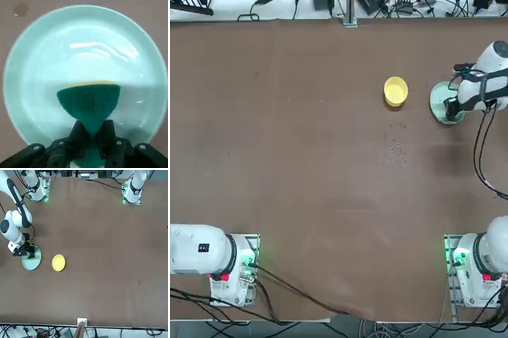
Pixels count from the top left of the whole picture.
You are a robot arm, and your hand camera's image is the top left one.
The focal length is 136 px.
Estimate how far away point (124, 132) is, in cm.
16.3
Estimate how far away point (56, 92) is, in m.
0.168
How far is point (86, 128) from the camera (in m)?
0.128
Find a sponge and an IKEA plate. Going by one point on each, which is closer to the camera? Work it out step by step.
Sponge: at (89, 100), depth ~ 13.0 cm
IKEA plate: at (21, 69), depth ~ 16.2 cm
Depths: 13.0 < 16.2
Answer: sponge
